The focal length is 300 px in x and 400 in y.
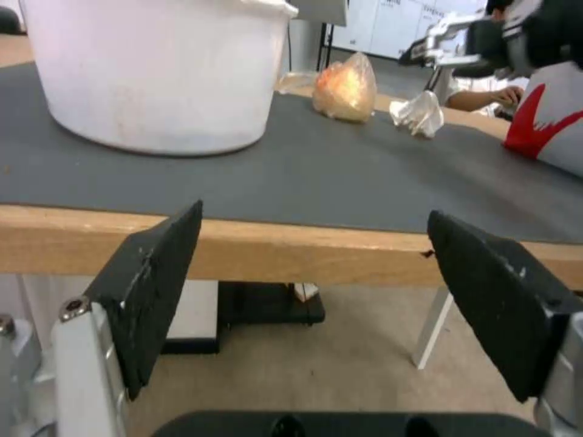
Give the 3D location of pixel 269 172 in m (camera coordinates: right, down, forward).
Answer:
(-0.018, -0.030, 0.245)

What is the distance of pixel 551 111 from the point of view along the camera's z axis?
1.459ft

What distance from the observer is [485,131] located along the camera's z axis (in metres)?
0.634

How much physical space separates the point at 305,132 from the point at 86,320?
1.009ft

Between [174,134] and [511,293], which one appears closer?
[511,293]

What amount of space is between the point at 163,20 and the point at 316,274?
15.4 cm

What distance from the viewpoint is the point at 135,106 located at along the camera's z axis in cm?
20.2

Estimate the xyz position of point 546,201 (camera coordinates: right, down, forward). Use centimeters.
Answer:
(28.6, -1.6, 32.6)

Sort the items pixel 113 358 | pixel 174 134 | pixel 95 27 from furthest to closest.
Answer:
pixel 174 134, pixel 95 27, pixel 113 358

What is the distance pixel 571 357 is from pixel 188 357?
1.111m

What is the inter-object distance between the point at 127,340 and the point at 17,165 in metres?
0.163

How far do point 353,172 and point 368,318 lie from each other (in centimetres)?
116.2

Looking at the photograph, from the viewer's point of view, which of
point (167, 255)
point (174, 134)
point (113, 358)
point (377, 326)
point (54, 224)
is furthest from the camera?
point (377, 326)

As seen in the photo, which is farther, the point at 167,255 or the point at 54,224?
the point at 54,224

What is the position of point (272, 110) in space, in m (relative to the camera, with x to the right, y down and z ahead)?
(-0.025, -0.114, 0.410)

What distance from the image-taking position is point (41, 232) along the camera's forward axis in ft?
0.493

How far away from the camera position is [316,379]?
3.482 ft

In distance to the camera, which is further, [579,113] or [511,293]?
[579,113]

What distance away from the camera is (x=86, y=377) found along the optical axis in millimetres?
61

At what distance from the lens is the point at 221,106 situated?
222 mm

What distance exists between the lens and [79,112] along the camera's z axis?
0.686ft

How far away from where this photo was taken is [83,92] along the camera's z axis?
20.0cm

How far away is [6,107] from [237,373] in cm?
91.7
